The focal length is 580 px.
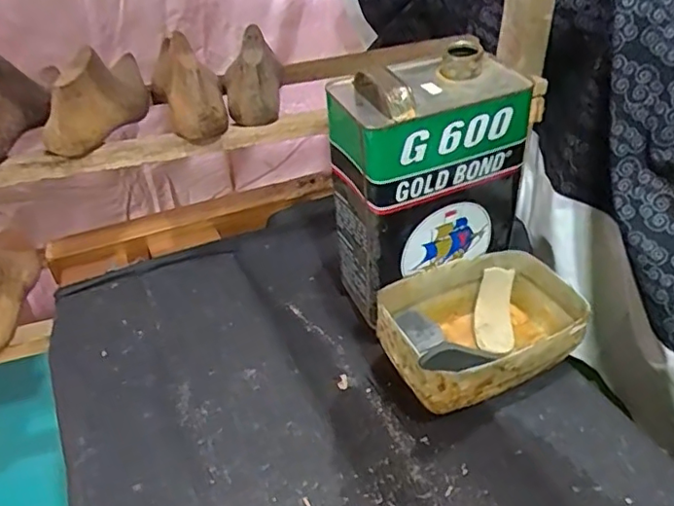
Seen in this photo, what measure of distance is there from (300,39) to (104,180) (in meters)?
0.481

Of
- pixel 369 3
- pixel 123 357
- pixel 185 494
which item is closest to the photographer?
pixel 185 494

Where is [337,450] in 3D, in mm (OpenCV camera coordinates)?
(1, 170, 502)

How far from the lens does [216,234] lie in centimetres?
75.7

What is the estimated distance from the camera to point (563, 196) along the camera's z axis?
0.784 m

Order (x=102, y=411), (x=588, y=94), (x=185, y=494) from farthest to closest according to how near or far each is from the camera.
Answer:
1. (x=588, y=94)
2. (x=102, y=411)
3. (x=185, y=494)

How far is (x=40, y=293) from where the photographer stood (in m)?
1.123

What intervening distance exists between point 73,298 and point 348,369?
335mm

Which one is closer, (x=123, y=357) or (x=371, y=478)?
(x=371, y=478)

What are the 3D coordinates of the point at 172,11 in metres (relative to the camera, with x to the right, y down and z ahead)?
(-0.307, -0.451, 1.089)

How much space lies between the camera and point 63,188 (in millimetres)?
1057

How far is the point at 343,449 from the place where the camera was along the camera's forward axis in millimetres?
506

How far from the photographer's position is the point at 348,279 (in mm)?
645

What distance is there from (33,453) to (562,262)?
79.6cm

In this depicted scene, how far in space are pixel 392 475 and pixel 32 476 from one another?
574 millimetres

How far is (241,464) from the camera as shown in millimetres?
491

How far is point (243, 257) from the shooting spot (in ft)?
2.422

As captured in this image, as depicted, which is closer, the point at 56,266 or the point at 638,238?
the point at 638,238

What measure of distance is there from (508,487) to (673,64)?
451 mm

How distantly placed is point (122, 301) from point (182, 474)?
261 mm

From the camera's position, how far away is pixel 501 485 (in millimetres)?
489

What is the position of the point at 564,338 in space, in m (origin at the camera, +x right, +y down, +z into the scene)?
(0.201, 0.075, 0.515)
